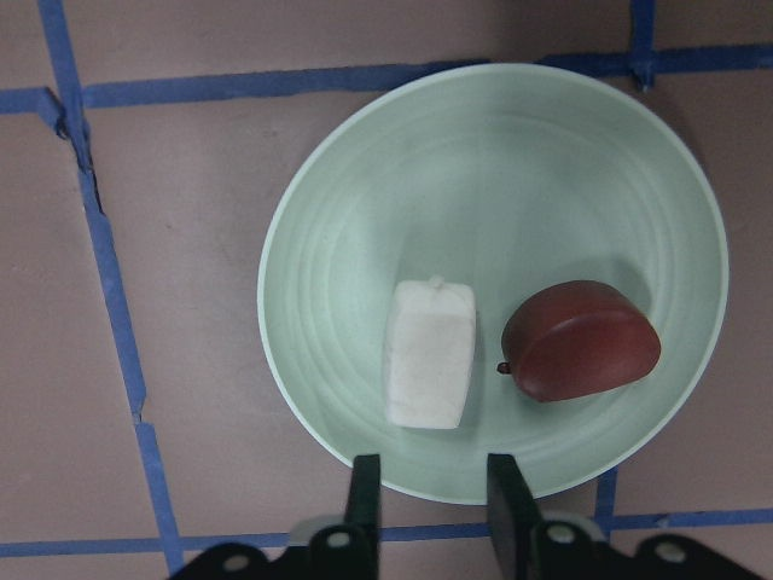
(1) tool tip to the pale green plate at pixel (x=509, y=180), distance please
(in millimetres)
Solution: approx. 141 mm
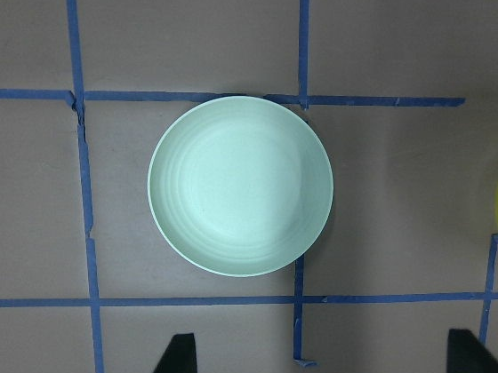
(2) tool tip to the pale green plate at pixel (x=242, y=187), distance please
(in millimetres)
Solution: approx. 325 mm
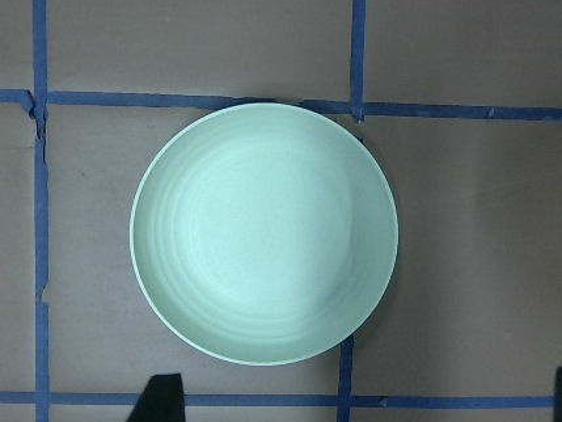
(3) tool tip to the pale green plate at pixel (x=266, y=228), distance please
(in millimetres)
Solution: approx. 325 mm
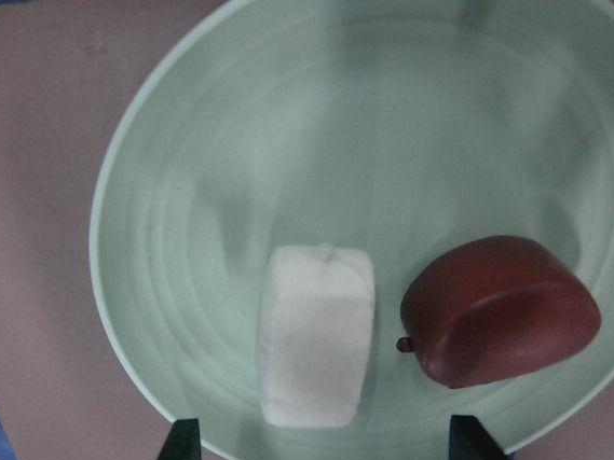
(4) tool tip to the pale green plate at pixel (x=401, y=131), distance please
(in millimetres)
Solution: approx. 105 mm
